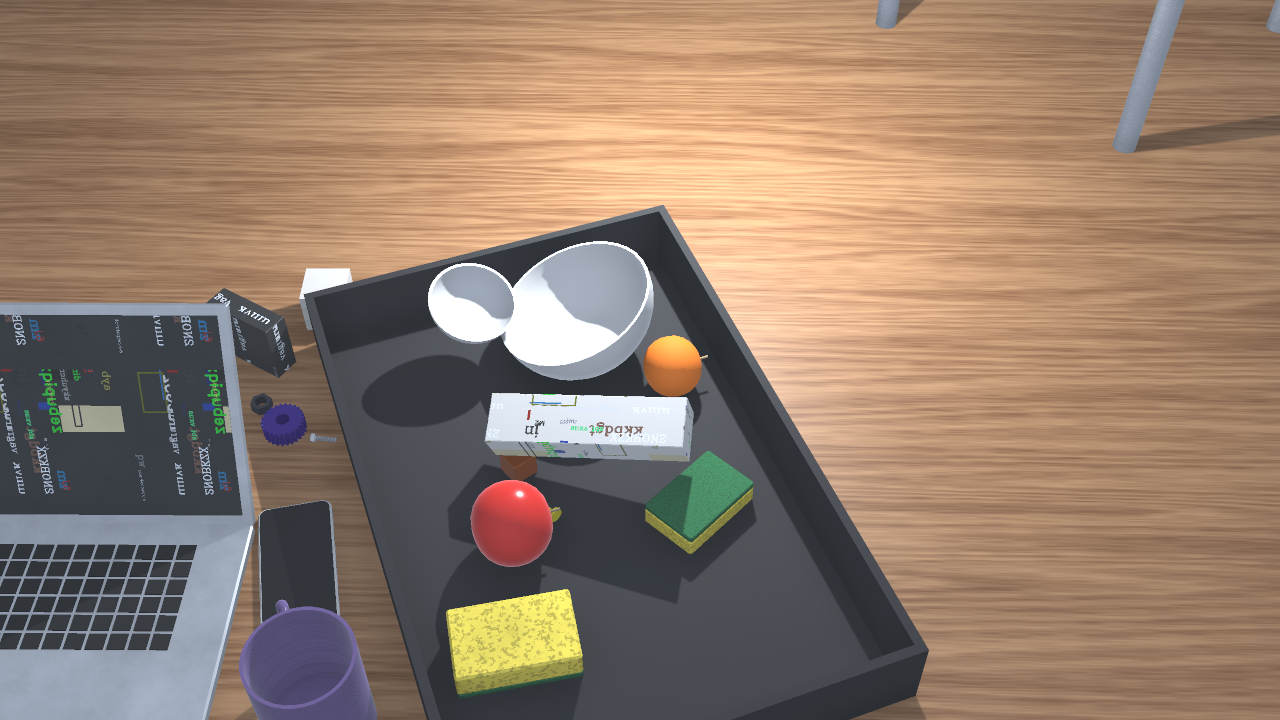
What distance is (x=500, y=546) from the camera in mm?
1200

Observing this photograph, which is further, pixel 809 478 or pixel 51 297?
pixel 51 297

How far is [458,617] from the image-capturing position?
1.175m

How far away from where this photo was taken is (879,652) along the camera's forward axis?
3.894 ft

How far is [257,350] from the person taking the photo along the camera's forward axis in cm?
140.0

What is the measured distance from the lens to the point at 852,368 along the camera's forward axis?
1423mm

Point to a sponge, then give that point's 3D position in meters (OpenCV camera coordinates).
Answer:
(699, 502), at (0.056, 0.134, 1.267)

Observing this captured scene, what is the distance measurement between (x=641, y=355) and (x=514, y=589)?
316 mm

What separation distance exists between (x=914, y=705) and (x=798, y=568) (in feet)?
0.539

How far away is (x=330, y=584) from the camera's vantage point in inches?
48.44

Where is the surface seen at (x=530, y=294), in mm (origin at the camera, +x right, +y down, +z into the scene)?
(-117, -70, 1439)

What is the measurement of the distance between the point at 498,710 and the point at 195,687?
26.1cm

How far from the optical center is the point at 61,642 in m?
1.185

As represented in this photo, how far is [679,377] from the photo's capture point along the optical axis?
1.350 m

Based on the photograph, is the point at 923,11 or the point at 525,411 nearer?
the point at 525,411

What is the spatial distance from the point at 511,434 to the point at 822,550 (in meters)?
0.311

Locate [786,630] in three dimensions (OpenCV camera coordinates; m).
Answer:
(0.131, 0.241, 1.202)

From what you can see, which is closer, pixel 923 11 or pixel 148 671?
pixel 148 671
